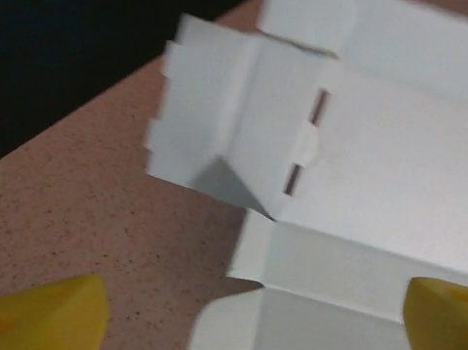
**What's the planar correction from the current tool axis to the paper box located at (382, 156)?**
7.3 centimeters to the right; 2.6 centimeters down

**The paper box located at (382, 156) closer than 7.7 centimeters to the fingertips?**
no

